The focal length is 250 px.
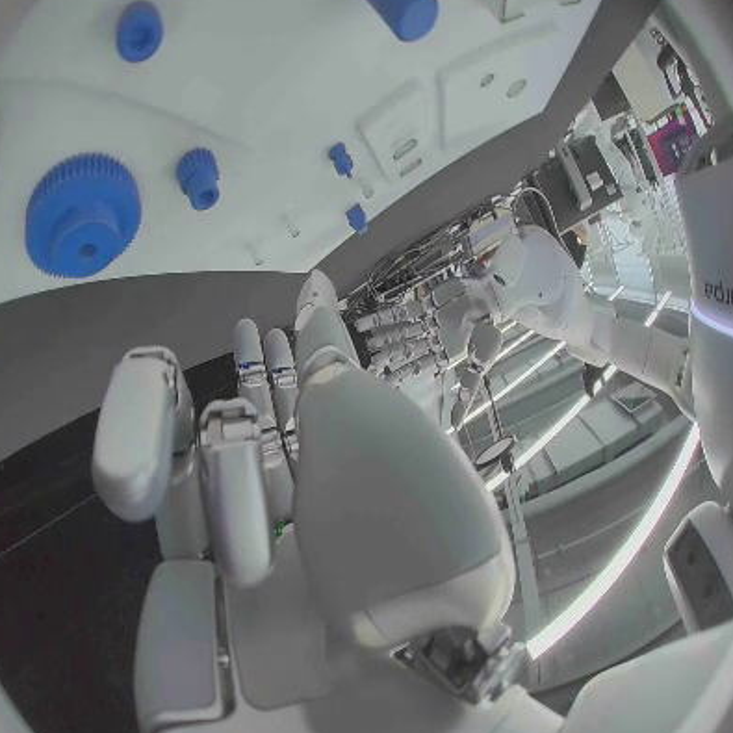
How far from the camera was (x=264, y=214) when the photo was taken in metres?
0.175

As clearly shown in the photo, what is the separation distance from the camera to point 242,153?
0.109m

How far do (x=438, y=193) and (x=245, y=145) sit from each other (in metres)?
0.353

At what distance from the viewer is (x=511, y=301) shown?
1.027ft

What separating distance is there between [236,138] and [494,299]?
1.111ft

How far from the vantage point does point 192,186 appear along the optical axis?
3.59 inches

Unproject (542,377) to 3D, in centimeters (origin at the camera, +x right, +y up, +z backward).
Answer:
(351.4, -16.4, -430.4)

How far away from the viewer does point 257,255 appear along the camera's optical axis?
223mm

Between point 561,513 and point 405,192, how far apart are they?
357.7 centimetres

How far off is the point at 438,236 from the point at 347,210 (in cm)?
44.1

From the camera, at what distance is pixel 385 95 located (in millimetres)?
127

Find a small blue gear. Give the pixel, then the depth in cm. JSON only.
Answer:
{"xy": [197, 175], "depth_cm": 9.1}

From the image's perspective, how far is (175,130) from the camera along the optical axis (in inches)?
2.78

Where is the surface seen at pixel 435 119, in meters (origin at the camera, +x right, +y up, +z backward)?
(0.059, 0.162, -0.165)

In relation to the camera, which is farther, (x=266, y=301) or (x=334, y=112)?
(x=266, y=301)

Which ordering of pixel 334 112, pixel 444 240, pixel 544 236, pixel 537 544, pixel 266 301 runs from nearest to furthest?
pixel 334 112, pixel 544 236, pixel 266 301, pixel 444 240, pixel 537 544

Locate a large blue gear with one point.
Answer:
[84,216]

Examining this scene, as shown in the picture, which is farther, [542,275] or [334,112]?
[542,275]

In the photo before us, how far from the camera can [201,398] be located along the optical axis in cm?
69.5
